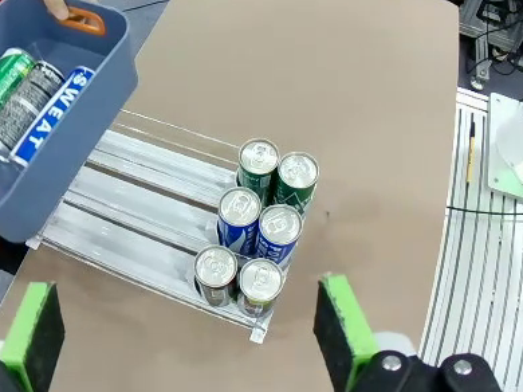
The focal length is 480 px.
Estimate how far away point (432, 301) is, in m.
0.740
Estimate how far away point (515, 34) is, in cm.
181.6
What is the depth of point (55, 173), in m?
0.522
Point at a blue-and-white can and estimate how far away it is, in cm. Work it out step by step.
Pixel: (239, 208)
Opposite edges: (218, 218), (258, 223)
Apparent span = sqrt((258 - 218)**2 + (223 - 218)**2) = 40 px
Real span ~ 4.8 cm
Depth = focal length * real span / apparent span = 480 * 4.8 / 40 = 57.6 cm
